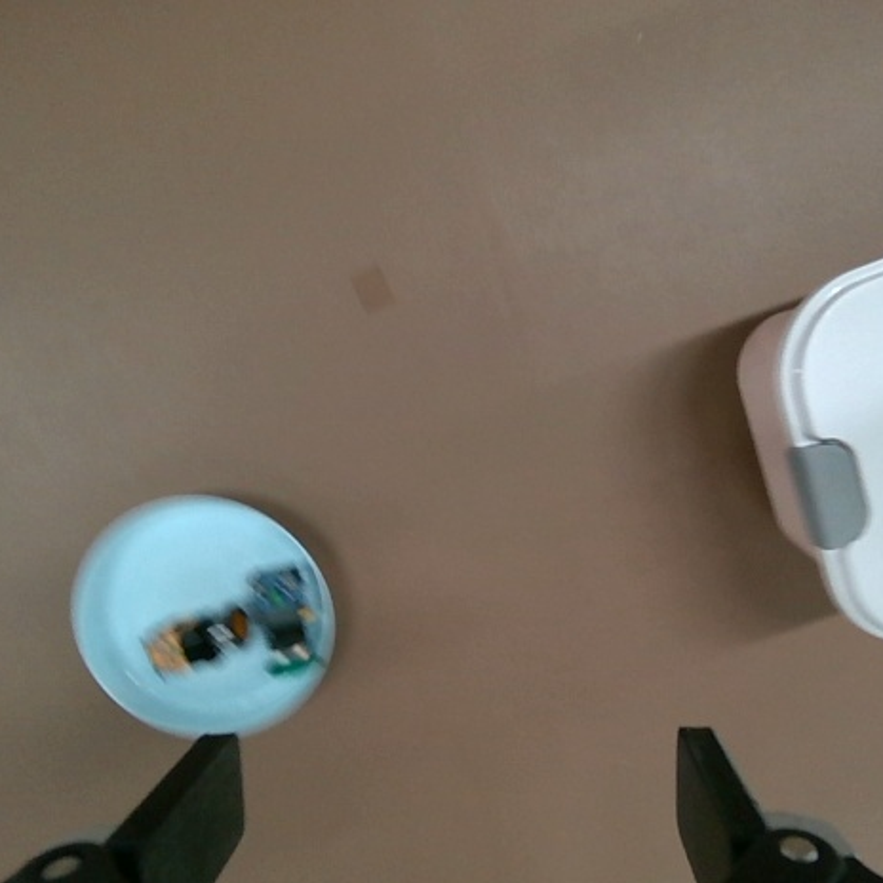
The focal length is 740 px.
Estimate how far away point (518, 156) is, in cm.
53.0
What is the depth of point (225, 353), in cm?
53.2
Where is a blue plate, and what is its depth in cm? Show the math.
Pixel: (176, 560)
Endpoints: (73, 616), (333, 616)
Span in the image = 333 - 73 = 260 px
Real span ~ 18.9 cm
Distance = focal length * real span / span in the image = 740 * 18.9 / 260 = 53.8 cm
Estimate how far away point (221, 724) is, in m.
0.56
